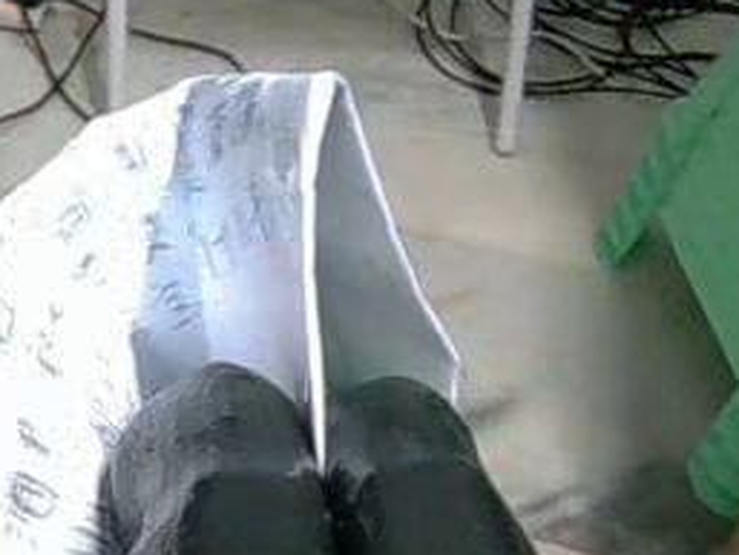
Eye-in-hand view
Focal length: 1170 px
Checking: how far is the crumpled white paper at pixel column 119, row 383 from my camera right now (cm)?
Approx. 11.7 centimeters.

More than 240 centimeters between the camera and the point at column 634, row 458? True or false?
False.

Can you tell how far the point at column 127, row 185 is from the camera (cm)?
Approx. 11.9 centimeters.

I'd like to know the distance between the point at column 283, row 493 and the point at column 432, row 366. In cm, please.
Approx. 5.8 centimeters.

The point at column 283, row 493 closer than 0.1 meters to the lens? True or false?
True.

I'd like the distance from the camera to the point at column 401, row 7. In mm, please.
Approx. 1327 millimeters.

